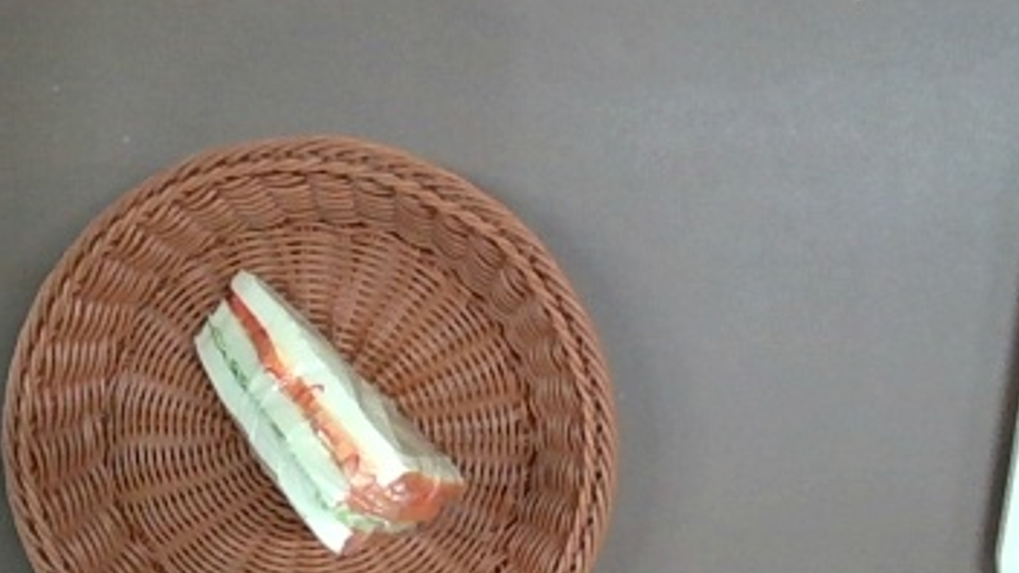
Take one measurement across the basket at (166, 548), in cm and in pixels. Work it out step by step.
Real size ≈ 29.3 cm
Edge pixels: (4, 438), (615, 438)
Size in pixels = 615 − 4 = 611 px
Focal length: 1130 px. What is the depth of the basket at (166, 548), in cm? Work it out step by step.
Depth = focal length × real size / size in pixels = 1130 × 29.3 / 611 = 54.2 cm
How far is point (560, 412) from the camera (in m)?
0.55
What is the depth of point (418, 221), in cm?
54.2
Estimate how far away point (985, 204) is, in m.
0.57
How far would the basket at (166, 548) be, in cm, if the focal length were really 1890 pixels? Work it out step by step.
Depth = focal length × real size / size in pixels = 1890 × 29.3 / 611 = 90.6 cm
